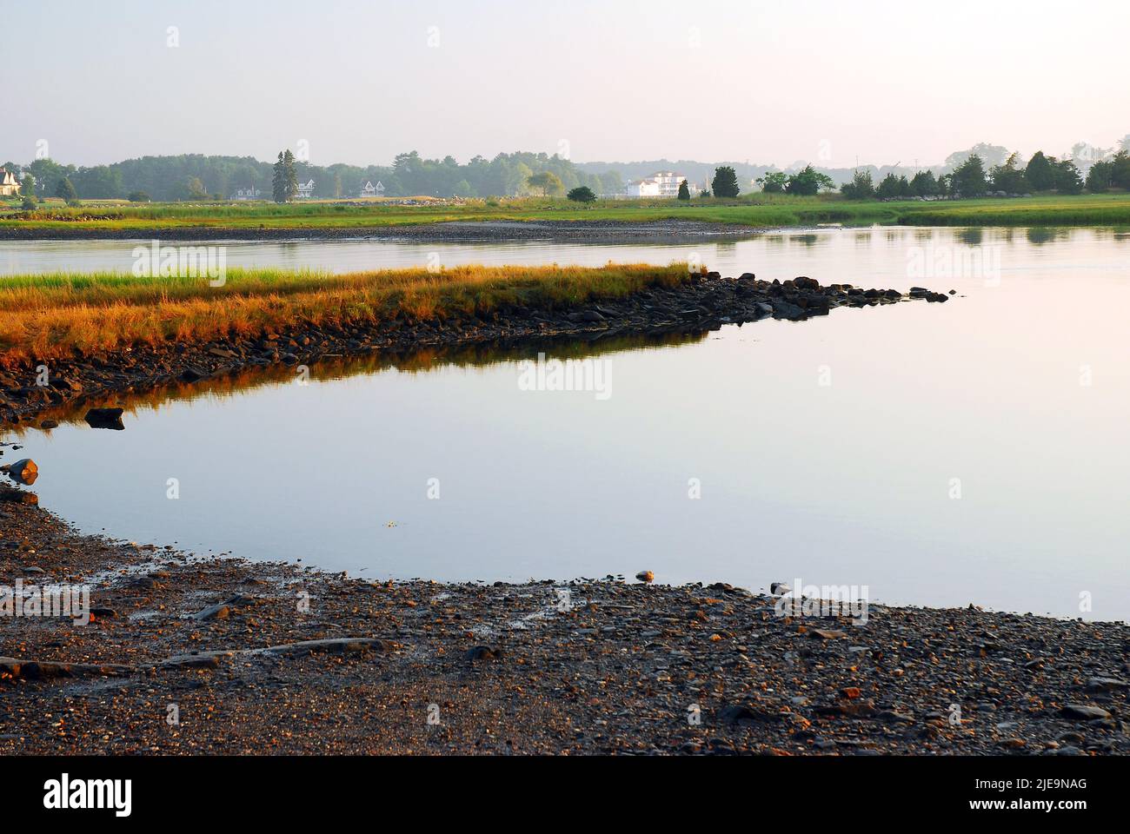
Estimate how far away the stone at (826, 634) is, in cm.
1114.8
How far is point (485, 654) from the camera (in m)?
10.61
